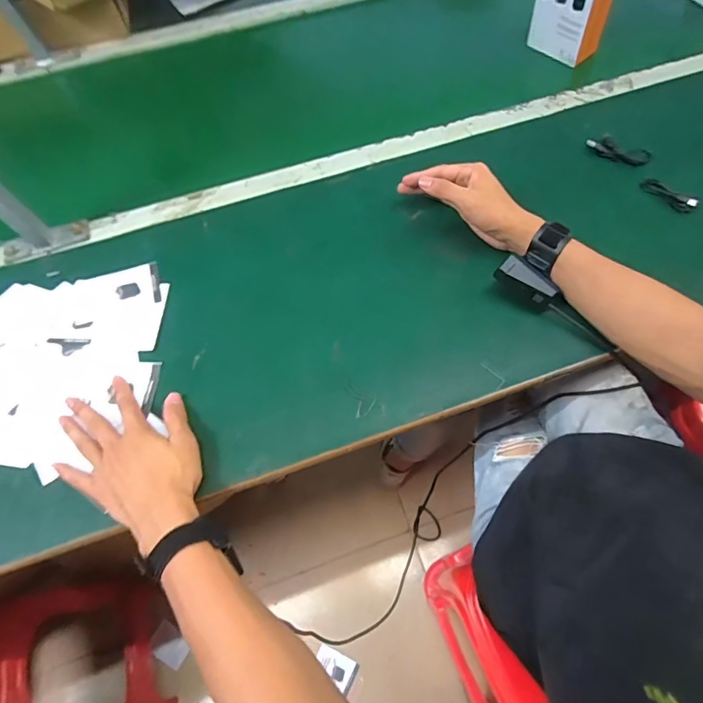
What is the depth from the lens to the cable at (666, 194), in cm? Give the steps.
Opposite edges: (640, 183), (696, 209)
Actual size parallel to the image plane ≈ 8.1 cm
Apparent size = sqrt((696 - 640)^2 + (209 - 183)^2) = 62 px
Focal length ≈ 450 px
Depth = focal length * actual size / apparent size = 450 * 8.1 / 62 = 58.8 cm
